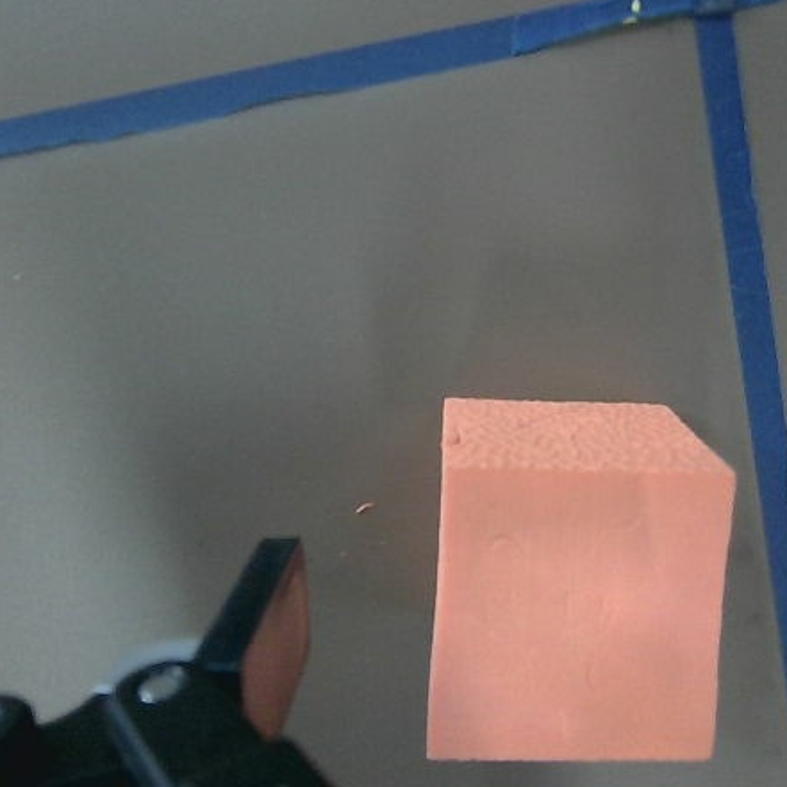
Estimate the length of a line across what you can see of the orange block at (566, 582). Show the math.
Actual size ≈ 5.7 cm
Edges: (437, 576), (722, 591)
Size in pixels = sqrt((722 - 437)^2 + (591 - 576)^2) = 285 px
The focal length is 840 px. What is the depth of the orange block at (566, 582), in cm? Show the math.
Distance from the camera = focal length * actual size / size in pixels = 840 * 5.7 / 285 = 16.8 cm
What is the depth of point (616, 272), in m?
0.215
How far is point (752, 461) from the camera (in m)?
0.225
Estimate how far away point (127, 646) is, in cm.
22.6
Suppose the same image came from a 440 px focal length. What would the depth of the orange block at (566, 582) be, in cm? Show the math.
Distance from the camera = focal length * actual size / size in pixels = 440 * 5.7 / 285 = 8.8 cm
